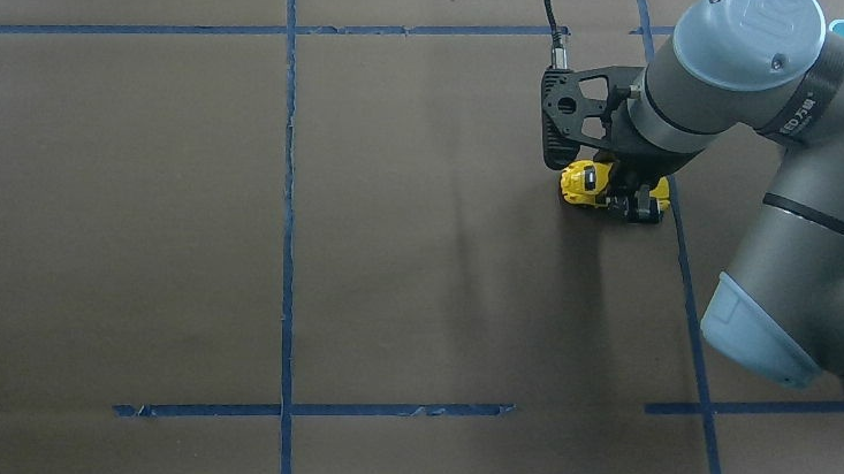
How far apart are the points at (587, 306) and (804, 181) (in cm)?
31.3
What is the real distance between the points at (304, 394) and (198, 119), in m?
0.301
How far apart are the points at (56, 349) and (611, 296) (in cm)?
54.4
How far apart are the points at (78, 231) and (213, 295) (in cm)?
15.4
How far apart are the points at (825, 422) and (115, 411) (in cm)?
66.9
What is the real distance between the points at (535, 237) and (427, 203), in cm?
11.4
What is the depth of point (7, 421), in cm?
75.2
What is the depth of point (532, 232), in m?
0.820
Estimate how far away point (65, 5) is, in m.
0.903
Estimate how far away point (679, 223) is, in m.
0.823
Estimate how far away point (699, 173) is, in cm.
84.4
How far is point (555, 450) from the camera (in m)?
0.748
